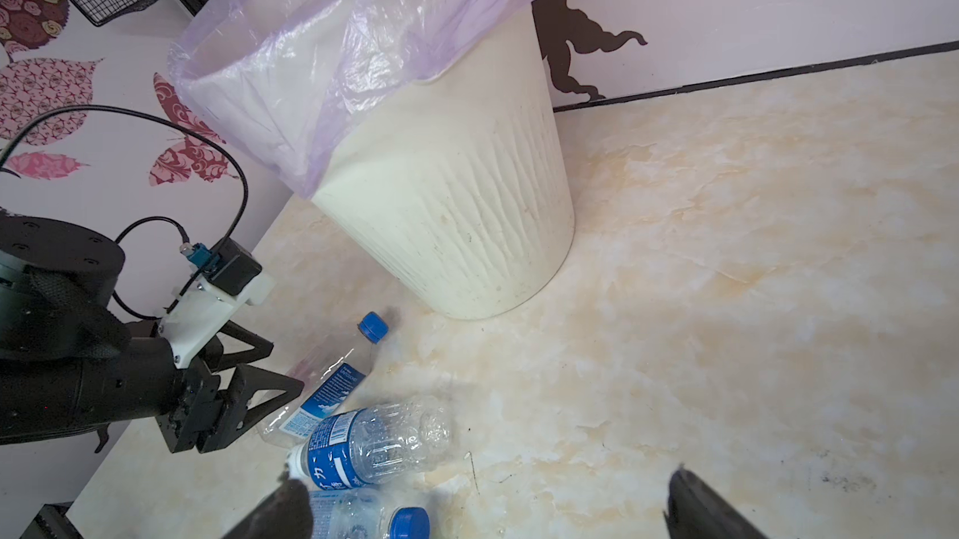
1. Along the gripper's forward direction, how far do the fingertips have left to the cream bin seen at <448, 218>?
Still 0.227 meters.
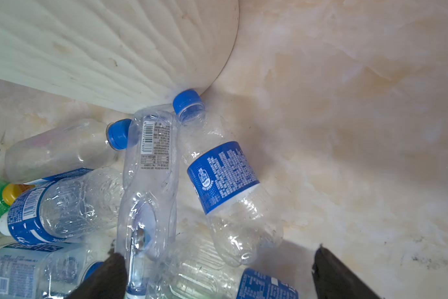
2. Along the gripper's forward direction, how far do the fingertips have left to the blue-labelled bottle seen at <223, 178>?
Still 0.083 meters.
